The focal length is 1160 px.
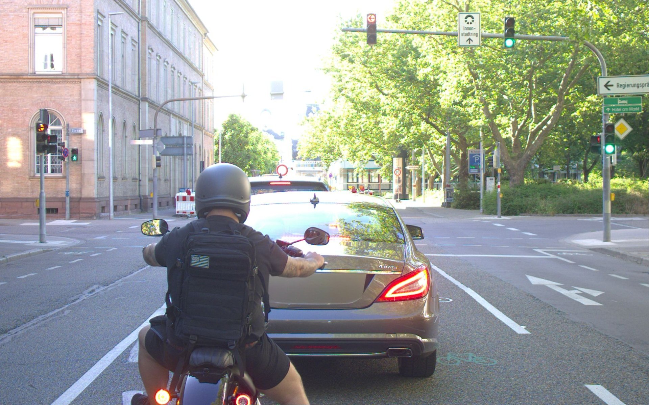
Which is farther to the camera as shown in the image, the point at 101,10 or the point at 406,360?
the point at 101,10

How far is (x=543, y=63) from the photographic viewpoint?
5857cm

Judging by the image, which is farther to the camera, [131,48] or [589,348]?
[131,48]

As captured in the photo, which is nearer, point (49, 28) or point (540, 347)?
point (540, 347)

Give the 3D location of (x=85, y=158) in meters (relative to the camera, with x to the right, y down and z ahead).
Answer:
(-9.82, -1.66, 47.92)

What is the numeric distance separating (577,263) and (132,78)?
1409 inches

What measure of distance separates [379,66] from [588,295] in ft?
197

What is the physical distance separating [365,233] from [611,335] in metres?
4.07

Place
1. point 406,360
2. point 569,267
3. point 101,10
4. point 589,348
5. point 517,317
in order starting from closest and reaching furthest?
1. point 406,360
2. point 589,348
3. point 517,317
4. point 569,267
5. point 101,10

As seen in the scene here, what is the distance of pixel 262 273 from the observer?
5027 mm

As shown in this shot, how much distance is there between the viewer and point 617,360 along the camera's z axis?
10.2 m

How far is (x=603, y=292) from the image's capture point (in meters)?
16.6

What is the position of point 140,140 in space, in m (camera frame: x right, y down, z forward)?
(-9.00, -2.82, 57.26)

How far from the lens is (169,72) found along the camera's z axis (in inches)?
2623

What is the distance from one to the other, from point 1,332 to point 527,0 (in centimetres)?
4329

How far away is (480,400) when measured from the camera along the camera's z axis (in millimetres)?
8220

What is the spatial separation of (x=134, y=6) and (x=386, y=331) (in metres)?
49.5

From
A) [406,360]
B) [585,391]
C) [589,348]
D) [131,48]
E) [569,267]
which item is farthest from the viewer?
[131,48]

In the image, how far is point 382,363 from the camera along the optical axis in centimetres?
801

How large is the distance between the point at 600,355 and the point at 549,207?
144 ft

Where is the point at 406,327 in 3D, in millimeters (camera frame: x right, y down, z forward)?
(573, 880, 7906)

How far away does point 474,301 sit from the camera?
15059mm

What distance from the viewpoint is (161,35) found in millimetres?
62638
